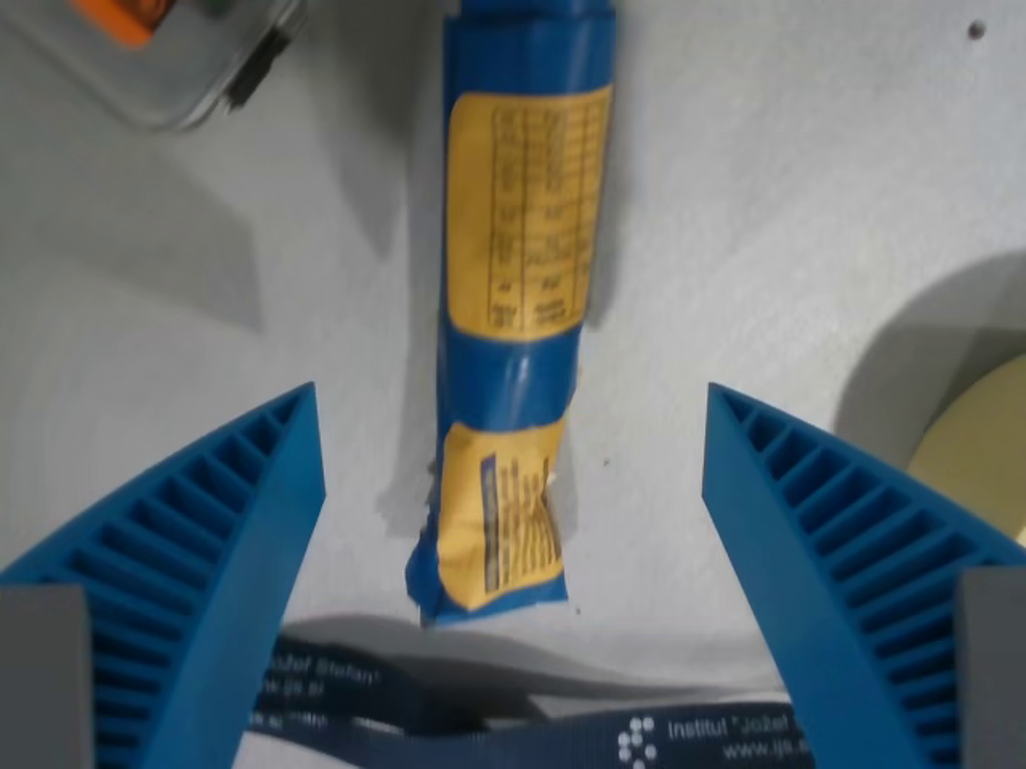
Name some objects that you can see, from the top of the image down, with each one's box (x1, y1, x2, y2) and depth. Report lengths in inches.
- blue yellow wrapper tube: [407, 0, 616, 623]; 7.2 in
- clear plastic container: [0, 0, 305, 130]; 7.6 in
- yellow round object: [909, 357, 1026, 545]; 9.2 in
- dark blue lanyard: [250, 639, 814, 769]; 10.4 in

